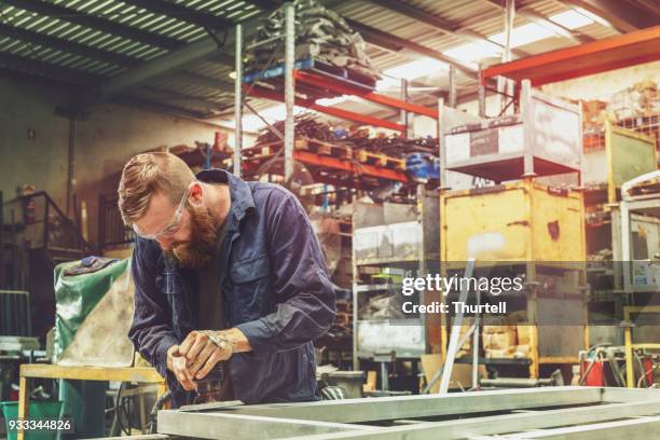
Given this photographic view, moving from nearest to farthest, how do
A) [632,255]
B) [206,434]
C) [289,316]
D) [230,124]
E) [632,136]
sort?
[206,434] < [289,316] < [632,255] < [632,136] < [230,124]

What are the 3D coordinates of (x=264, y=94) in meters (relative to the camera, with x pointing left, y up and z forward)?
(0.96, 1.84, 11.45)

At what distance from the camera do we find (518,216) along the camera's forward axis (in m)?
7.96

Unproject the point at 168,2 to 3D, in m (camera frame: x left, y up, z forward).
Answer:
(2.63, 3.54, 12.71)

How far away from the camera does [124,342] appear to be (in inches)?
192

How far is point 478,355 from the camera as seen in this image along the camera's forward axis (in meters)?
8.06

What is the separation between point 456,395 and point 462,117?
731 centimetres

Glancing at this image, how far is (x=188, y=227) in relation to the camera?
254 cm

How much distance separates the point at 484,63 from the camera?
15.5 metres

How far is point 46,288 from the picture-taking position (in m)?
15.6

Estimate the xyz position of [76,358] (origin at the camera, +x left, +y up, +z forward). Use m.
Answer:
(1.64, -0.89, 5.03)

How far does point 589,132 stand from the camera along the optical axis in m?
10.3

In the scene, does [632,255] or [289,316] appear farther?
[632,255]

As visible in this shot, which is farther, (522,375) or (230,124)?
(230,124)

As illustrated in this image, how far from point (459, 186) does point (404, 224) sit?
89 centimetres

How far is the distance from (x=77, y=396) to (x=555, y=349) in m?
5.02

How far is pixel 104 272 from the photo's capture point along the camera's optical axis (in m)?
5.12

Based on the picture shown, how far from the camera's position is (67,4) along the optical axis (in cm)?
1281

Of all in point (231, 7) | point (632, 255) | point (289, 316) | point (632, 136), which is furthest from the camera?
point (231, 7)

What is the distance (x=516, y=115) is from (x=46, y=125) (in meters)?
12.1

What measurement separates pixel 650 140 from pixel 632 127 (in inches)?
37.5

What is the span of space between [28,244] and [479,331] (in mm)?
10597

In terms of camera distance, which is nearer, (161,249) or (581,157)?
(161,249)
